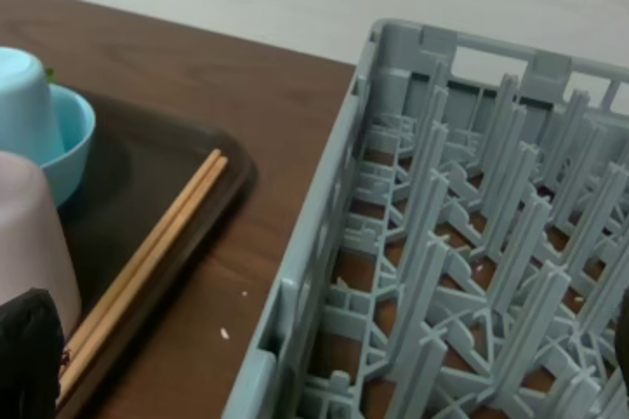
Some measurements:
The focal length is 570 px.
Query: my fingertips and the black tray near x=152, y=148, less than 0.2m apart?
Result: No
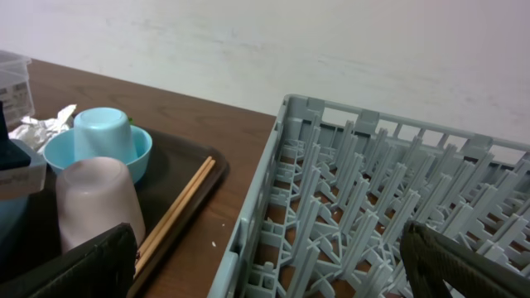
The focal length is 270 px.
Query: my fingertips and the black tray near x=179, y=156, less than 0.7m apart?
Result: Yes
